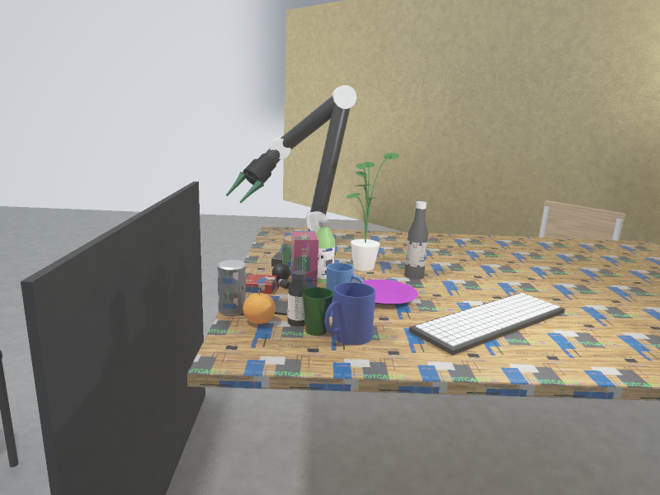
Find the distance between the bottle at pixel (324, 250) and the surface at (341, 295). Measure in centimeters. Answer in a sentence. A string stretched from the bottle at pixel (324, 250) to the surface at (341, 295) would measure 35.9 cm.
Who's farther from the camera here, the plate at pixel (392, 291) or the keyboard at pixel (485, 322)? Answer in a sentence. Comparing the keyboard at pixel (485, 322) and the plate at pixel (392, 291), the more distant object is the plate.
Which one is closer to the lens, the bottle at pixel (324, 250) or the cup at pixel (316, 309), in this image? Answer in a sentence. In the depth comparison of the bottle at pixel (324, 250) and the cup at pixel (316, 309), the closer one is the cup.
Find the distance between the cup at pixel (316, 309) and the keyboard at pixel (485, 322). Measure in centimeters. Answer in a sentence. The real-world distance between the cup at pixel (316, 309) and the keyboard at pixel (485, 322) is approximately 40.9 cm.
distance from camera to the surface at (30, 401) in centimeters? Tell me briefly. The depth of the surface at (30, 401) is 214.2 cm.
Which is farther out, the surface at (291, 321) or the surface at (593, 383)? Answer in a sentence. Looking at the surface at (291, 321) and the surface at (593, 383), the one further back is the surface at (291, 321).
